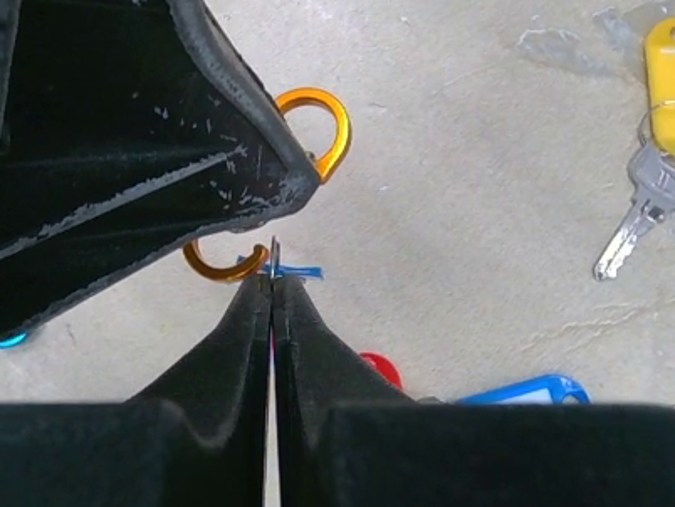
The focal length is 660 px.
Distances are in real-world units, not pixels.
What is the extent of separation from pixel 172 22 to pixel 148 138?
0.030 metres

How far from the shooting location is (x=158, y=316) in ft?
0.733

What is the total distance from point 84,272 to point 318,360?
1.67 inches

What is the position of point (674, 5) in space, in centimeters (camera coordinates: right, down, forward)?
(11.5, -8.5, 23.1)

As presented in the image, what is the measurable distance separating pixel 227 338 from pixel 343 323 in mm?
123

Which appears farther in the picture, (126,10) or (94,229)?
(94,229)

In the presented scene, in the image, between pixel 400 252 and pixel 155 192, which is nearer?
pixel 155 192

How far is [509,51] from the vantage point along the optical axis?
23.0cm

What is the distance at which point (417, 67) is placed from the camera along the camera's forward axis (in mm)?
230

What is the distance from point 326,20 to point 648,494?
0.219 meters

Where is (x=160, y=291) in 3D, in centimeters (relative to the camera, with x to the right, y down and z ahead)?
(-6.1, 1.3, 22.4)

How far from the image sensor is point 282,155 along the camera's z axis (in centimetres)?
12.4

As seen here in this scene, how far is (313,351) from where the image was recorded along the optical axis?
0.098 metres

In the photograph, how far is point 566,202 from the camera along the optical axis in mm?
227

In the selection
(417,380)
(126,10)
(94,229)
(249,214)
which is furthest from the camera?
(417,380)

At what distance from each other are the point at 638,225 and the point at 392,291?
8.4 centimetres

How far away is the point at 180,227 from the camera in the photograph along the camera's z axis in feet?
0.394

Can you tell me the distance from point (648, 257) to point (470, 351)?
66mm

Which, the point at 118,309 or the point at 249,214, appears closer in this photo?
the point at 249,214

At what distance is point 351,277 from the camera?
225mm

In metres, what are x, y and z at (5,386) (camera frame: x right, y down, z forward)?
(-0.115, 0.047, 0.221)

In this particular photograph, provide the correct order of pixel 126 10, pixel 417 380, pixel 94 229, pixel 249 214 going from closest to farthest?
1. pixel 126 10
2. pixel 94 229
3. pixel 249 214
4. pixel 417 380

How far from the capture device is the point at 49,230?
0.088 m
